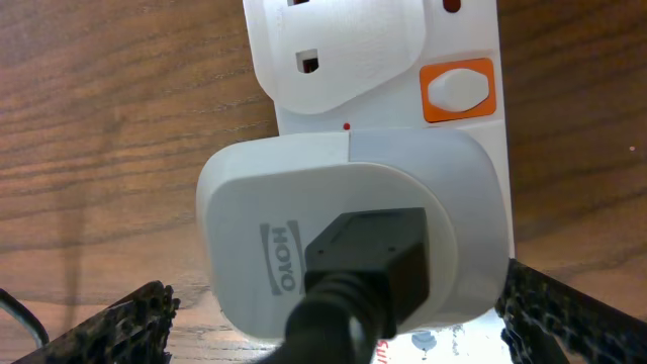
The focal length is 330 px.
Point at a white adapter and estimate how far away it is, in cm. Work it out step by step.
Position in the image: (378, 69)
Edge pixels: (202, 172), (507, 157)
Apparent size = √((507 − 202)² + (172 − 157)²) = 305 px
Actual size ≈ 8.2 cm
Distance from the camera = focal length × actual size ÷ apparent size = 330 × 8.2 ÷ 305 = 8.9 cm
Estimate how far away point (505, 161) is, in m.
0.093
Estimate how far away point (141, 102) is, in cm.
13.5
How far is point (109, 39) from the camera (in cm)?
13.4
